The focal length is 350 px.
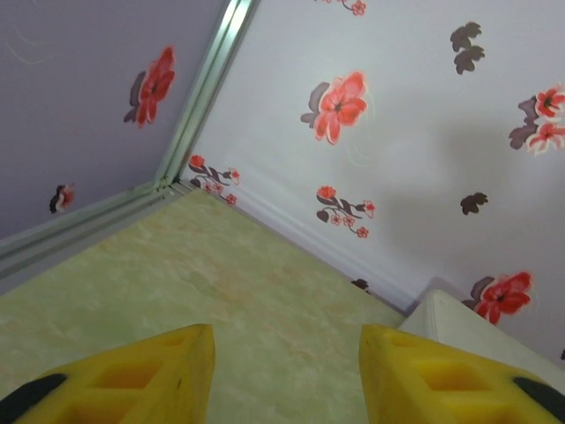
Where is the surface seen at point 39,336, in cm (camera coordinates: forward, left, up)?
(27.0, 19.1, -9.9)

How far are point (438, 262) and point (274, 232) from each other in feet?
0.947

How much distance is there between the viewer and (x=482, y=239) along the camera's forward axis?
0.565 meters

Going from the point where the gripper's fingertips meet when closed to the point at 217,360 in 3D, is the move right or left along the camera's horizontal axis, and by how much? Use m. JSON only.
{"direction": "left", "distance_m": 0.064}

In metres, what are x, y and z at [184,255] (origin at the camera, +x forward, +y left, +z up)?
(0.441, 0.125, -0.056)

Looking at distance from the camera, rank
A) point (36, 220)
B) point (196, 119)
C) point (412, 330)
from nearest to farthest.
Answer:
point (36, 220) → point (412, 330) → point (196, 119)

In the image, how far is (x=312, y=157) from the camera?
593 mm

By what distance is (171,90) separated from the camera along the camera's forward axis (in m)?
0.522

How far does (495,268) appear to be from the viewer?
573mm

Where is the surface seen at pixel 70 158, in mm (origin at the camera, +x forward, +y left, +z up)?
(404, 250, 62)

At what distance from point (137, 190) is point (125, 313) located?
0.294 metres

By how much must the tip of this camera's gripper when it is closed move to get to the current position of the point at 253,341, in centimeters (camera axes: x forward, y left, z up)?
(28.5, 3.3, -11.3)

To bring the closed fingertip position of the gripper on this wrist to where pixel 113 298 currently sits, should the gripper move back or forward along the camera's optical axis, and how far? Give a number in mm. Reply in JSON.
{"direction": "forward", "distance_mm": 239}

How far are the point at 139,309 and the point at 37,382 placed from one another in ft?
0.985

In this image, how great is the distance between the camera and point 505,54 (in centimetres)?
48.6

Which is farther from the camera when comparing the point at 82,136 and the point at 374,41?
the point at 374,41

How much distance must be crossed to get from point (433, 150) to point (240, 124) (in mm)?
323

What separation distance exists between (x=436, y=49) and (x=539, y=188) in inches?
10.38

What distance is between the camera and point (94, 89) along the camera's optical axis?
0.378 metres

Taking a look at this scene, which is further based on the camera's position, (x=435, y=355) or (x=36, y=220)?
(x=36, y=220)

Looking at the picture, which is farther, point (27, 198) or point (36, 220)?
point (36, 220)

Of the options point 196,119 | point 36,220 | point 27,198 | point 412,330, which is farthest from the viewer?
point 196,119

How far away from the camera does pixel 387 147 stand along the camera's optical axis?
0.560 metres

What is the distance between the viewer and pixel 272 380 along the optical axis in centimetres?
34.8

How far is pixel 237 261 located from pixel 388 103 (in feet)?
1.096

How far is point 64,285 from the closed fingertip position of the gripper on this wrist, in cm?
30.5

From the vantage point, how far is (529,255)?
55.5 centimetres
